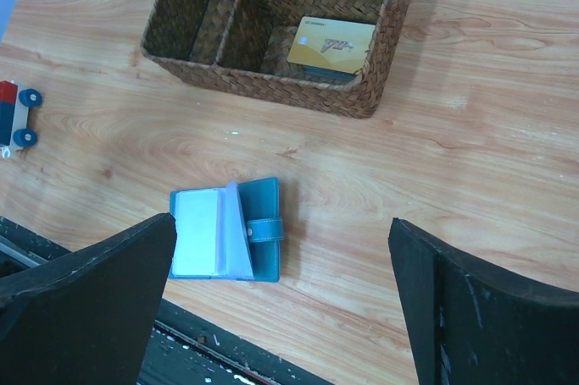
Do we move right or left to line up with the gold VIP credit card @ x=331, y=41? right
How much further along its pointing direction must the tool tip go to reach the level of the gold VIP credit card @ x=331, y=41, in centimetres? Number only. 27.0
